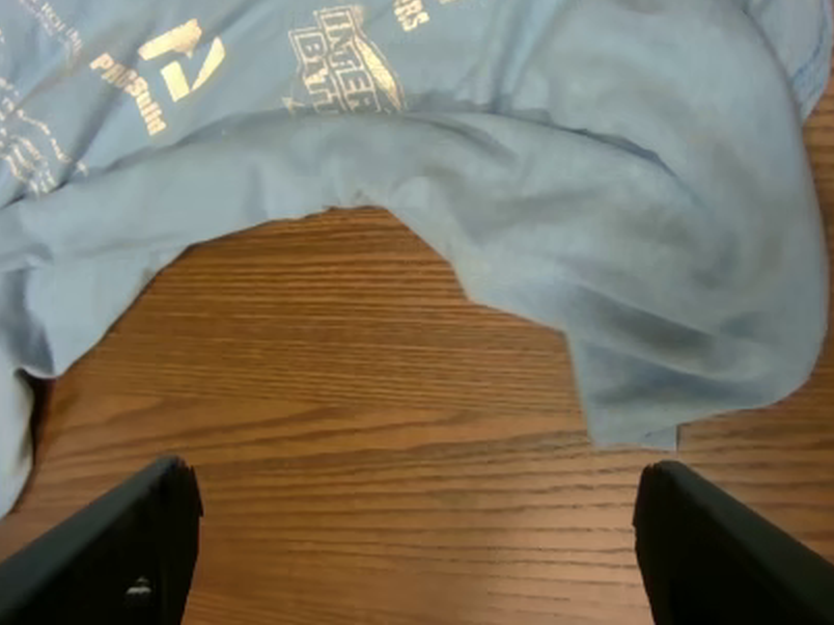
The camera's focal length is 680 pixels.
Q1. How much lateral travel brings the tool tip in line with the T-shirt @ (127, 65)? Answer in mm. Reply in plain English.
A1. Maybe 156mm left.

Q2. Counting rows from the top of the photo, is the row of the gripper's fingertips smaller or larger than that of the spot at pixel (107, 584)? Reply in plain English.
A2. The row number is smaller for the gripper's fingertips.

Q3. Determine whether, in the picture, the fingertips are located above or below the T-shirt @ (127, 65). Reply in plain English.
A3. In the picture, the fingertips are below the T-shirt @ (127, 65).

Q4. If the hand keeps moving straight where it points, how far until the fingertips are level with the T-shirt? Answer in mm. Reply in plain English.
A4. About 294mm, forward only.

